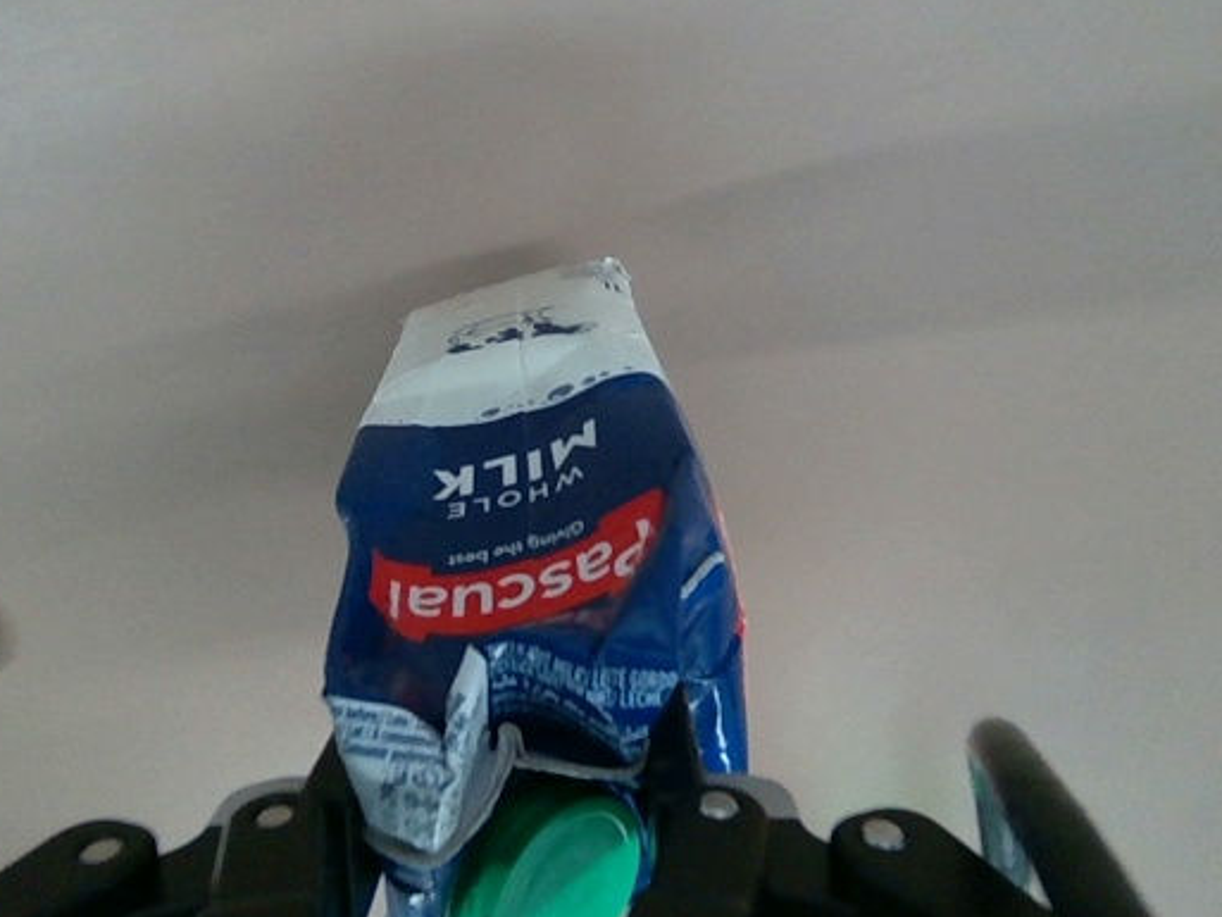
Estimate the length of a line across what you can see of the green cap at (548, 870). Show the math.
True span: about 2.3 cm
Opposite edges: (460, 870), (637, 870)
Span in the image = 637 - 460 = 177 px
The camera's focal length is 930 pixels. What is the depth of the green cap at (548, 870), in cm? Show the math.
Depth = focal length * true span / span in the image = 930 * 2.3 / 177 = 12.1 cm
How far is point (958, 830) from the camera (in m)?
0.548
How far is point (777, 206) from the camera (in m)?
0.382
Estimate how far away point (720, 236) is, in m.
0.391
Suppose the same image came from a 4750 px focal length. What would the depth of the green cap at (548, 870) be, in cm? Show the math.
Depth = focal length * true span / span in the image = 4750 * 2.3 / 177 = 61.7 cm
